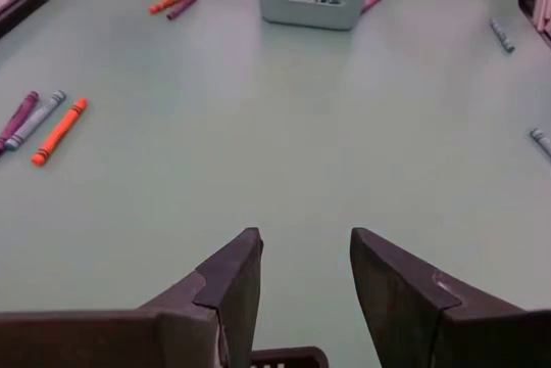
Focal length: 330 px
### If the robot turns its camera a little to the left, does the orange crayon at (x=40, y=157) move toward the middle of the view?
Yes

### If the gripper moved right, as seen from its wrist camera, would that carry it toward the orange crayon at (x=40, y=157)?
No

